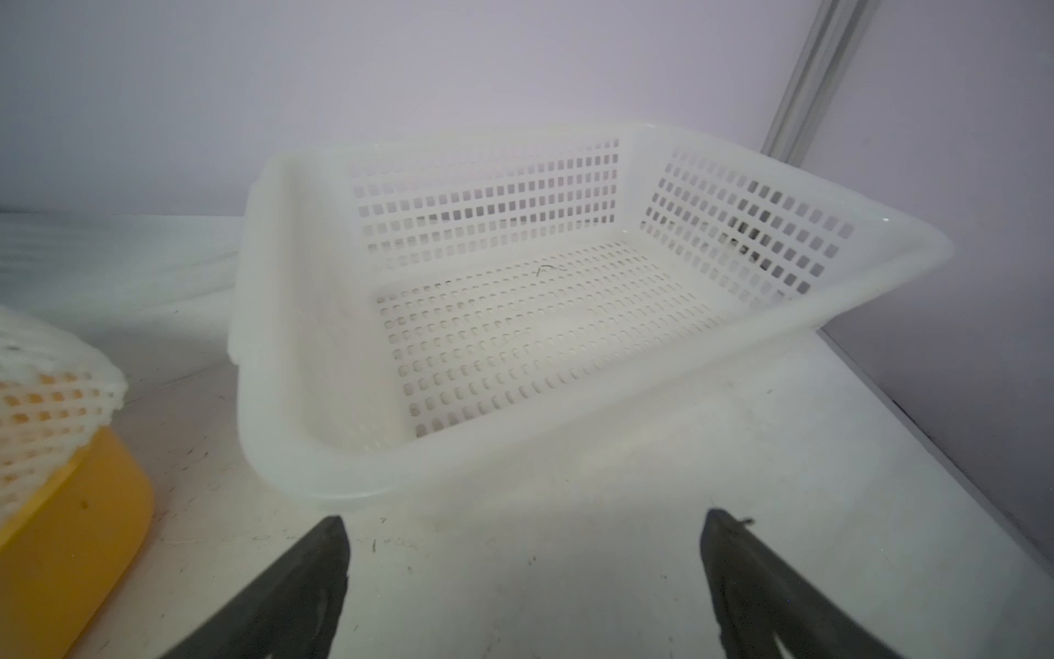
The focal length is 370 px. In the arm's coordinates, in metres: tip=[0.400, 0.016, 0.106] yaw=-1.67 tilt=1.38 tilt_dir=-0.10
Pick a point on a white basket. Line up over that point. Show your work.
White basket: pixel (481, 282)
Where the gripper would land: (512, 646)
Offset right in the picture ≈ -0.034 m
Offset up in the picture ≈ 0.233 m
Picture right, in the arm's axes = (cos(yaw), sin(yaw)) = (cos(-1.67), sin(-1.67)) = (-0.099, -0.995)
Picture up, in the arm's axes = (-sin(yaw), cos(yaw)) = (0.995, -0.099)
Move = offset right × picture right + offset up × picture up = -0.034 × (-0.099, -0.995) + 0.233 × (0.995, -0.099) = (0.235, 0.011) m
Target = tip + move = (0.400, 0.016) + (0.235, 0.011) = (0.635, 0.027) m
Distance to move = √(0.235² + 0.011²) = 0.235 m
Lined up before the move (within 0.02 m)? 0.235 ≥ 0.02, so no
